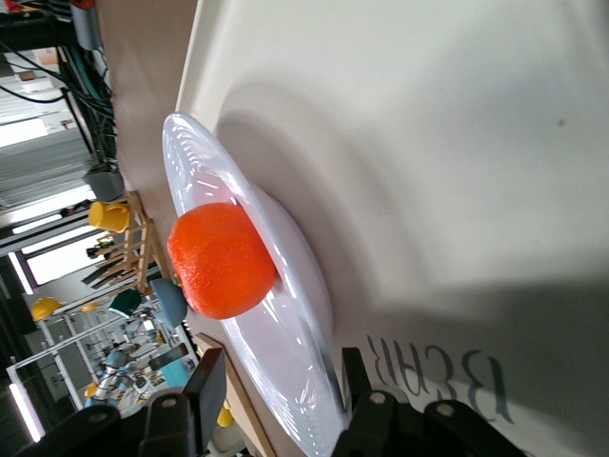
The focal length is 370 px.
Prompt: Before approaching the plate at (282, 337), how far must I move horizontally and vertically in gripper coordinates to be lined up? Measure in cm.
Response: left by 0.6, down by 3.2

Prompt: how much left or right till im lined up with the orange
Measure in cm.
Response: left by 3.7

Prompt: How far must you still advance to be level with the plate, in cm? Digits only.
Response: 10.6

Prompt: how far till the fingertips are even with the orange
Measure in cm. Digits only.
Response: 5.4

